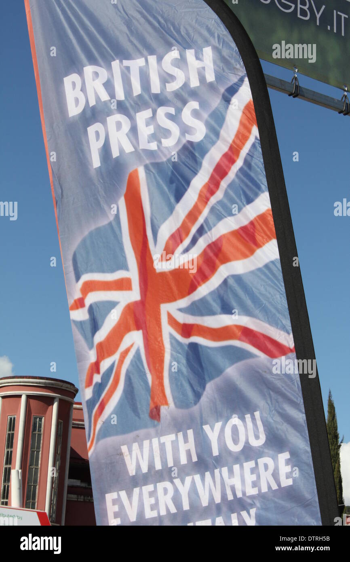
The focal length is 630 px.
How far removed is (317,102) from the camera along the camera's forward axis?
5293 millimetres

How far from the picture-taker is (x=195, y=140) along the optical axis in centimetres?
313

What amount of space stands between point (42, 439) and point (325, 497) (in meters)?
14.6

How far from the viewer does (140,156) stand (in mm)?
3387

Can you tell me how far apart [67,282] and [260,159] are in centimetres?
141

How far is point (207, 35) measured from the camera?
3.17 m

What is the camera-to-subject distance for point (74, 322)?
3543mm

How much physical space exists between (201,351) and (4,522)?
5.55ft

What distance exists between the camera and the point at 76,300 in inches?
140

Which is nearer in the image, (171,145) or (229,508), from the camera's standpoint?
(229,508)

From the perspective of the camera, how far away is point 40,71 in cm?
410

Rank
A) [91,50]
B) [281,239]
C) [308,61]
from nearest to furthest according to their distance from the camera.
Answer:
[281,239]
[91,50]
[308,61]

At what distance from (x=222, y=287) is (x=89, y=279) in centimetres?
96

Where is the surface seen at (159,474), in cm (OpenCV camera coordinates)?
(-7, 91, 297)

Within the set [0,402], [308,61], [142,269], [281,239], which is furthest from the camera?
[0,402]

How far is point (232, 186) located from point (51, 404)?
14451 mm

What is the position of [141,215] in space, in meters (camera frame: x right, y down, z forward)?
(-0.18, -0.35, 3.31)

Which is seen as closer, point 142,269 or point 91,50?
point 142,269

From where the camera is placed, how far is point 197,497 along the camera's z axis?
2803mm

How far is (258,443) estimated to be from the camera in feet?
8.57

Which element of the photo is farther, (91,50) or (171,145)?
(91,50)

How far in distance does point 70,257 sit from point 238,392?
54.7 inches
